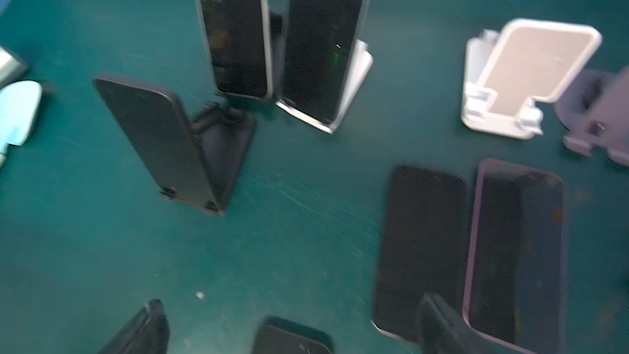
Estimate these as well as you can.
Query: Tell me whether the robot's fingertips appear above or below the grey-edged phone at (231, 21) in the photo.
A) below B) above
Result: A) below
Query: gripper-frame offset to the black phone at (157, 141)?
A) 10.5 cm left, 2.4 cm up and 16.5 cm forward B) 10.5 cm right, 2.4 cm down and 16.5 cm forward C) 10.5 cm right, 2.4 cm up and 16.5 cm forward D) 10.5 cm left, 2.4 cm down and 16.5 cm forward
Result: D) 10.5 cm left, 2.4 cm down and 16.5 cm forward
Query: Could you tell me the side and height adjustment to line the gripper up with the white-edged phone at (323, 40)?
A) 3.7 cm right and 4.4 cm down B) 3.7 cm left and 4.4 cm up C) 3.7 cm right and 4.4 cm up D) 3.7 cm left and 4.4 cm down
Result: C) 3.7 cm right and 4.4 cm up
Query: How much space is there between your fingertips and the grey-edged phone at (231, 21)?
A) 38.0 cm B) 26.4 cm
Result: B) 26.4 cm
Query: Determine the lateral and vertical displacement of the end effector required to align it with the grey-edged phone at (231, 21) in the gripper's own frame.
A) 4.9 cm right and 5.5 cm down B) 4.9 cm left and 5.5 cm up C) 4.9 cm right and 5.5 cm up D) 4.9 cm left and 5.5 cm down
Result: B) 4.9 cm left and 5.5 cm up
